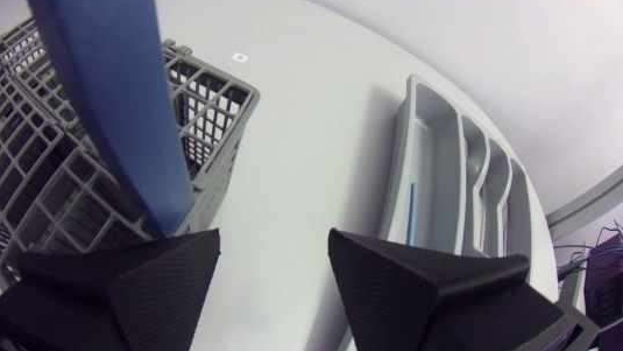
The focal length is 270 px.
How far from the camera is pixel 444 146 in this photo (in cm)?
32.3

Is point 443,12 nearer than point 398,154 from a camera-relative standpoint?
No

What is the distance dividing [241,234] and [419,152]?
254 mm

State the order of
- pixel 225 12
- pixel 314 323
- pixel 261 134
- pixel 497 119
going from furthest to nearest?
1. pixel 497 119
2. pixel 225 12
3. pixel 261 134
4. pixel 314 323

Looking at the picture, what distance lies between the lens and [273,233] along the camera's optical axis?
21.9cm

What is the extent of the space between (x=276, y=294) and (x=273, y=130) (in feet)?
0.53

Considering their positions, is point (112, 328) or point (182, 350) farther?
point (182, 350)

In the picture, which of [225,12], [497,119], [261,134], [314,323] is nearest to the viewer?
[314,323]

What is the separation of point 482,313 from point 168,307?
0.275 ft

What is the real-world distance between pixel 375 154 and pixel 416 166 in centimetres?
6.3

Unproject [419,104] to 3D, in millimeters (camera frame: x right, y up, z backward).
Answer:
(156, 98, -346)

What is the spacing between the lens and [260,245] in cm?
21.0

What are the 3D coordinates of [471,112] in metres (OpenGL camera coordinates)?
(0.341, 0.126, -0.475)

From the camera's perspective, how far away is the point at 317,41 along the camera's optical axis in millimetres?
377

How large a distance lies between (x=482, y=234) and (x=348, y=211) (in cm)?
22.4

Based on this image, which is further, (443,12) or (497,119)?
(497,119)

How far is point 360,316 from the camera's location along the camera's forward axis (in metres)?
0.09

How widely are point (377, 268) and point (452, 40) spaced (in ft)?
1.82

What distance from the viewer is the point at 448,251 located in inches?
9.04

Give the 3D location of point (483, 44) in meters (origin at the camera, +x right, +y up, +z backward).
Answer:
(0.376, 0.265, -0.423)

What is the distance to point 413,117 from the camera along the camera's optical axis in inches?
10.88

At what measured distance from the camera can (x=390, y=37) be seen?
19.29 inches

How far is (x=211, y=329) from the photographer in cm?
16.5
